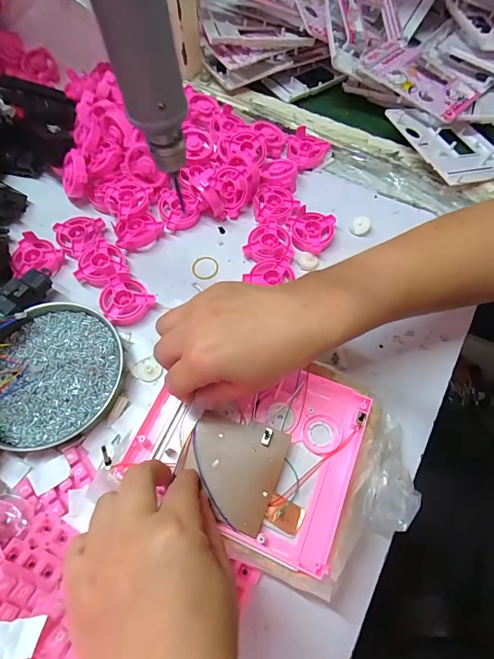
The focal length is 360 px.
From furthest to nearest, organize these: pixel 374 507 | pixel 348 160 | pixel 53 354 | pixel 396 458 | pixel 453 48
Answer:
pixel 453 48, pixel 348 160, pixel 53 354, pixel 396 458, pixel 374 507

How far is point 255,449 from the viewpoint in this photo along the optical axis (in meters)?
0.280

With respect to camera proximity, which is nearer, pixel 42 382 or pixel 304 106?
pixel 42 382

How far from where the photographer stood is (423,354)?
0.356 m

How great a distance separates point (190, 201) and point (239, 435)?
0.921ft

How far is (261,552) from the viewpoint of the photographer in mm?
247

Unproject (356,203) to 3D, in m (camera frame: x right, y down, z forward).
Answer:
(0.134, -0.153, 0.443)

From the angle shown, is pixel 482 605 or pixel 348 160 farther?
pixel 348 160

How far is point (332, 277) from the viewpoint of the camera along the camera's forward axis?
0.813 feet

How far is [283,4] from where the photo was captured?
0.489 metres

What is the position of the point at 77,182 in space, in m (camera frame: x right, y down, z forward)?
(-0.193, -0.166, 0.413)

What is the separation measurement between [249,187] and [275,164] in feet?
0.185

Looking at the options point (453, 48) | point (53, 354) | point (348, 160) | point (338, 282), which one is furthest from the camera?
point (453, 48)

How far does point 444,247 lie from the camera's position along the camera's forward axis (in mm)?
255

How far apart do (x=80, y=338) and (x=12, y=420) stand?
89 mm

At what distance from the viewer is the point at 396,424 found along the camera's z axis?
0.323 metres

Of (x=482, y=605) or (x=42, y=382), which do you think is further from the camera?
(x=42, y=382)

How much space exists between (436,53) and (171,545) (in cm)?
68.3

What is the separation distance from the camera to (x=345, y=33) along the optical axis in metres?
0.493

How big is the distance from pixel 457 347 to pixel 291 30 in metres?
0.487

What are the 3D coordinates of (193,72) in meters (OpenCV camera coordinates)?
(-0.076, -0.366, 0.519)

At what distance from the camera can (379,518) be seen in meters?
0.271

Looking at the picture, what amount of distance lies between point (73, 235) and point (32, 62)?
11.46 inches
